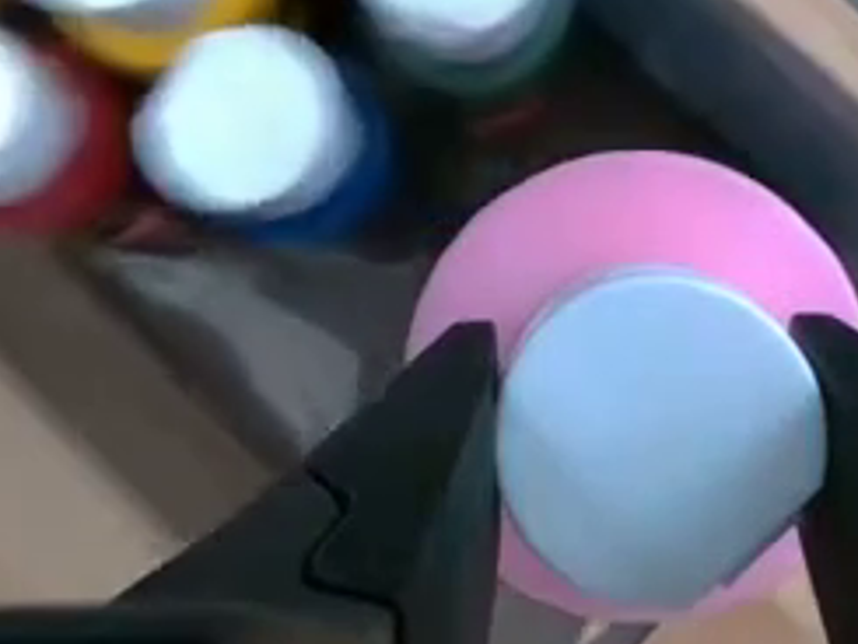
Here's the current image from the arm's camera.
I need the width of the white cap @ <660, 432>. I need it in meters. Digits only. 0.027
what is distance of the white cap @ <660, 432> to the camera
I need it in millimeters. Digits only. 91
